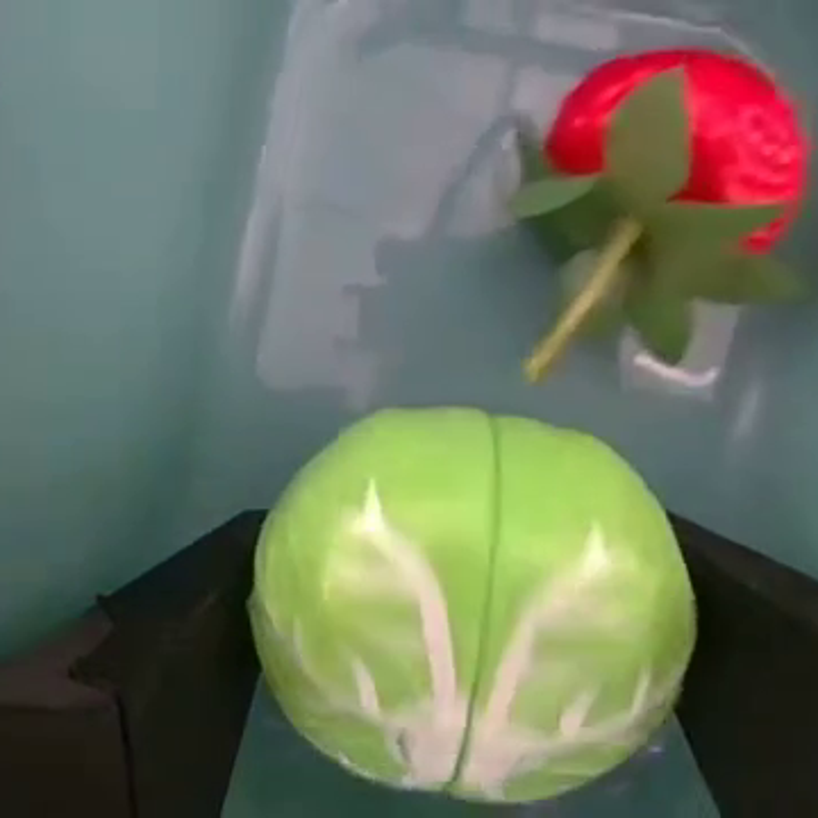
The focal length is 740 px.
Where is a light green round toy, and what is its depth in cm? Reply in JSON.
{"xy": [471, 596], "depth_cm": 7.4}
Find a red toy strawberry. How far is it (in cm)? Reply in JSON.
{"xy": [682, 139], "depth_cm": 9.9}
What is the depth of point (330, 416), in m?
0.123
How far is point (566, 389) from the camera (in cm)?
12.2
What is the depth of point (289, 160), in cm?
12.0
